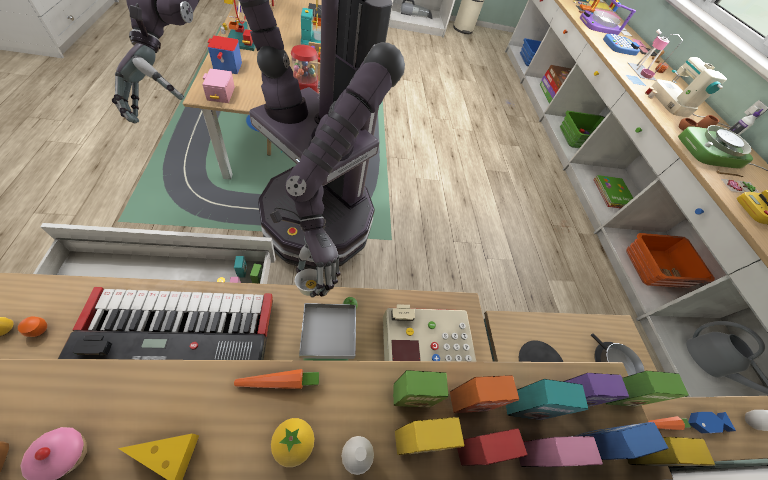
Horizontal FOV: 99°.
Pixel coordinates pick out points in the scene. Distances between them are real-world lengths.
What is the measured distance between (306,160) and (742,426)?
0.985 m

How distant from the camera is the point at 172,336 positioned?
812 millimetres

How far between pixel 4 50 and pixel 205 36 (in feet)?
4.408

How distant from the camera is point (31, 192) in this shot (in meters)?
1.784

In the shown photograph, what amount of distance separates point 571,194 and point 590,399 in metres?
2.563

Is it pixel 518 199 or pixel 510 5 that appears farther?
pixel 510 5

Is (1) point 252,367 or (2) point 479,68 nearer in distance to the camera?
(1) point 252,367

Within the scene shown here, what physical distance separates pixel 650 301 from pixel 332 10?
7.518 feet

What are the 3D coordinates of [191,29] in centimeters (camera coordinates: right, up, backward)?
(-171.6, 187.7, -295.4)

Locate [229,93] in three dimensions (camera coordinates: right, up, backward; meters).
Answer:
(-0.760, 0.720, -1.629)

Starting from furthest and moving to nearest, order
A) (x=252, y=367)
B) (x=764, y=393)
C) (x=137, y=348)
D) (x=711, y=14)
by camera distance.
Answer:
(x=711, y=14) → (x=764, y=393) → (x=137, y=348) → (x=252, y=367)

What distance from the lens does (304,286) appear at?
889 millimetres

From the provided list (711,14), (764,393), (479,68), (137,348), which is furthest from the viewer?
(479,68)

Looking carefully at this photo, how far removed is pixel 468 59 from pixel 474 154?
62.00 inches

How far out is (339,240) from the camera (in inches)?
65.03

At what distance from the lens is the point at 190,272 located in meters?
1.121

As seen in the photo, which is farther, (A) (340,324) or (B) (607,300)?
(B) (607,300)

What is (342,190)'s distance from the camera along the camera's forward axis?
1734 mm

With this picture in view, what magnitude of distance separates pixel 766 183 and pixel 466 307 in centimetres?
195.7

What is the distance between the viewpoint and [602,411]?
17.22 inches

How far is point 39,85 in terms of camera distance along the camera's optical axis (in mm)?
2240

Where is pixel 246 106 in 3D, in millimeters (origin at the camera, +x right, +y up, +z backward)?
(-680, 660, -1637)

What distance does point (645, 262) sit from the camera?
205.0cm
